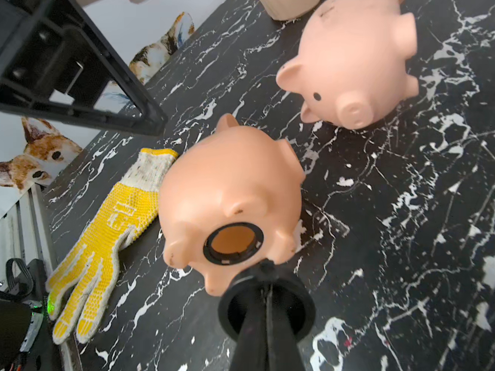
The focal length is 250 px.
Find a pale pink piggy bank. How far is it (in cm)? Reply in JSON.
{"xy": [356, 61], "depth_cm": 18.7}
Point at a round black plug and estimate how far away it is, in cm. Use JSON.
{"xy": [230, 308], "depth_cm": 8.8}
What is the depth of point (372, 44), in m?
0.183
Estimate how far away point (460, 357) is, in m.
0.149
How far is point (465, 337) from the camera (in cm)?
15.3
